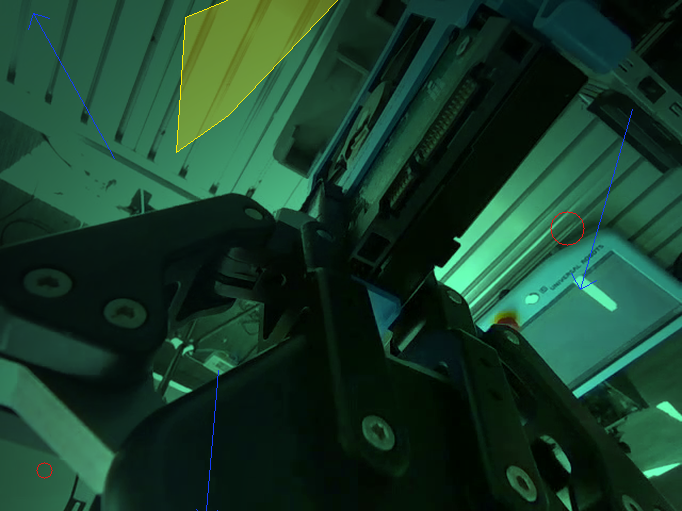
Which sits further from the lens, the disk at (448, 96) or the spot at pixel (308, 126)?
the spot at pixel (308, 126)
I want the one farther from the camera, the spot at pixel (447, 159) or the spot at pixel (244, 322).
the spot at pixel (244, 322)
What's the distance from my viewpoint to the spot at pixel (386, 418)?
around 0.068 meters
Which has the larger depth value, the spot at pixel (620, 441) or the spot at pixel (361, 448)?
the spot at pixel (620, 441)
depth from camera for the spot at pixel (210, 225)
around 0.097 meters
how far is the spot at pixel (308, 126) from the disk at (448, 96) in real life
around 0.378 meters
